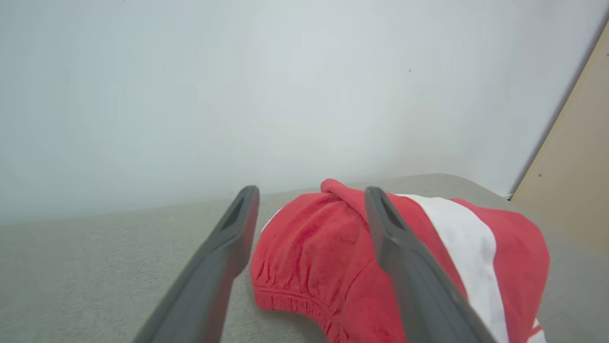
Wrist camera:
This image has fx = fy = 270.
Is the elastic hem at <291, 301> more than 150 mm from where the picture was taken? yep
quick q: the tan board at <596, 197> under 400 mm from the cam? nope
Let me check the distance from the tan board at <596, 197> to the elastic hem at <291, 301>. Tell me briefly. Around 1280 mm, point to point.
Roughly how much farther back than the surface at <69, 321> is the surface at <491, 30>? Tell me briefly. 525 mm, approximately.
